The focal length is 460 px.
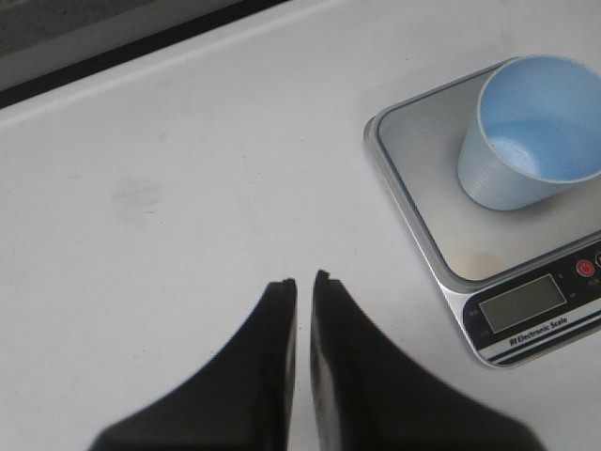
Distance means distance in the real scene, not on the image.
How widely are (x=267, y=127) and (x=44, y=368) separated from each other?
24.5 centimetres

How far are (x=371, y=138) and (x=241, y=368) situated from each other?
0.289 m

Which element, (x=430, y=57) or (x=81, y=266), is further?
(x=430, y=57)

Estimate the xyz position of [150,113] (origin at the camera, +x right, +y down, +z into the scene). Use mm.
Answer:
(-129, -79, 397)

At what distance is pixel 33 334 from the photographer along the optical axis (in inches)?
13.41

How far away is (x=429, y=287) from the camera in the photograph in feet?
1.104

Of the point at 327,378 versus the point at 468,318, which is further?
the point at 468,318

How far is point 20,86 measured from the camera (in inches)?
15.94

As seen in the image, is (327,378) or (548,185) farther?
(548,185)

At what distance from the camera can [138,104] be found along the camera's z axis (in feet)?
1.314

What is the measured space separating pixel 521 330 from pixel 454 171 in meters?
0.114

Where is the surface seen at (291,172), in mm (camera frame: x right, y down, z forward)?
(-8, -26, 373)

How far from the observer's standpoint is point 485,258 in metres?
0.306

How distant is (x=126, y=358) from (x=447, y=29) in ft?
1.224

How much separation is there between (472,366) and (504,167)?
152mm

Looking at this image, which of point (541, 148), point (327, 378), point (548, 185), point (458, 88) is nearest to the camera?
point (327, 378)

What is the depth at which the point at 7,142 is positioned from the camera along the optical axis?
0.395 m

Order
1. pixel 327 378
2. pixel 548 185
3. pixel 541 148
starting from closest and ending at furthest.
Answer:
pixel 327 378 → pixel 548 185 → pixel 541 148

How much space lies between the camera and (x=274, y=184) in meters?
0.370

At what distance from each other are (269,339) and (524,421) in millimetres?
289

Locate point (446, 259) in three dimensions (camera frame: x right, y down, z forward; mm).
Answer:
(97, 37, 308)

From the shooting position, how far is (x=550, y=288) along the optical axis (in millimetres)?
313

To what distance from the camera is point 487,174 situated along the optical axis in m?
0.263
